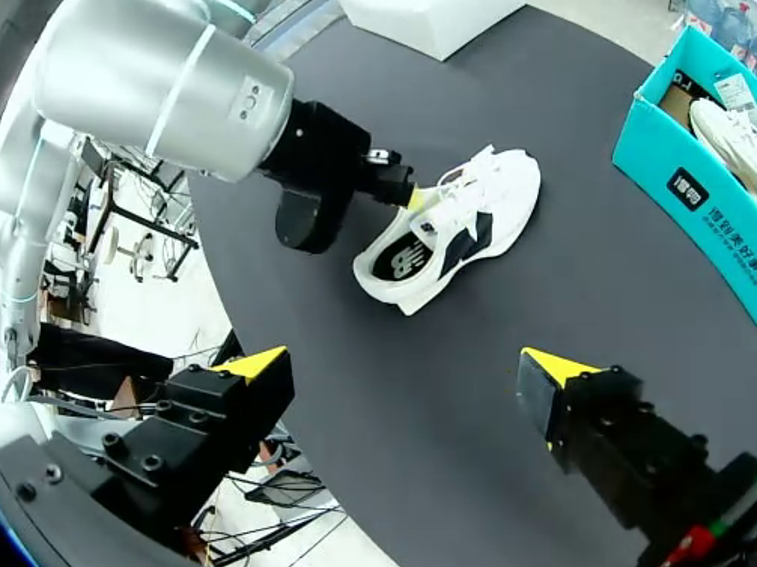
How wide is the shoe near (471,215) from the gripper's point of view, in inches? I'd say 4.4 in.
How far does the insole near (405,256) lie from the point of view of this shot, in inches? Looks like 16.7 in.
